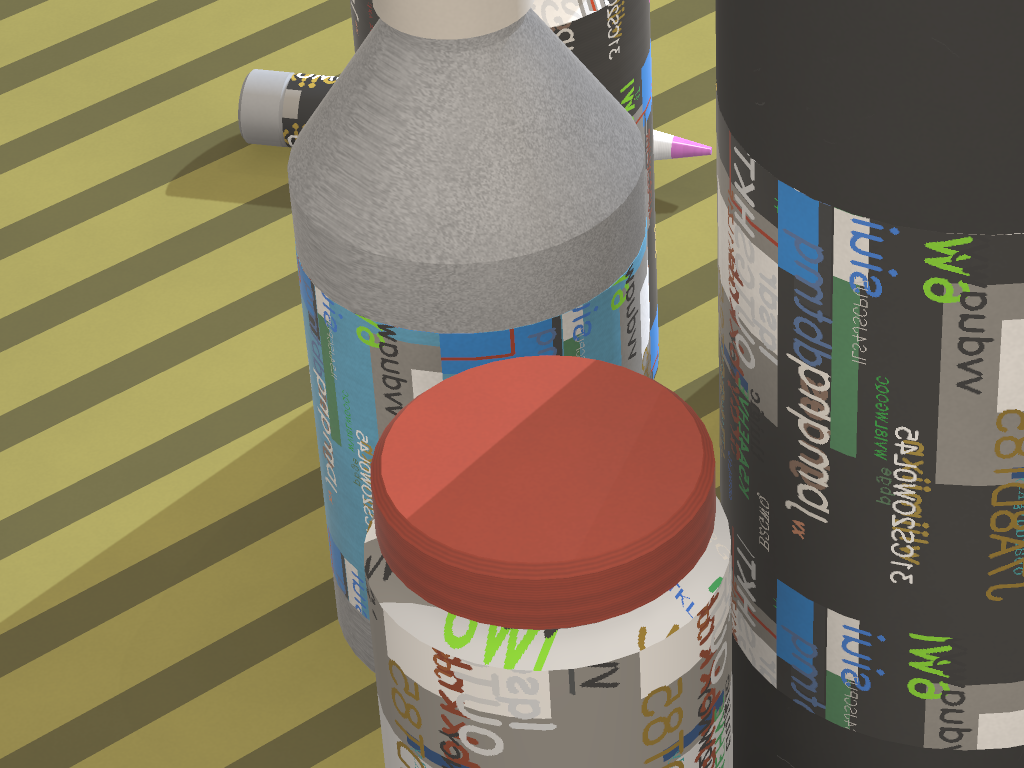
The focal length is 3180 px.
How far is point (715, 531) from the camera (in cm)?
54.9
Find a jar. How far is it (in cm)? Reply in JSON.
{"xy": [550, 574], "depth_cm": 51.8}
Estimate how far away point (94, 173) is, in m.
0.804
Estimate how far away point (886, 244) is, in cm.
51.0
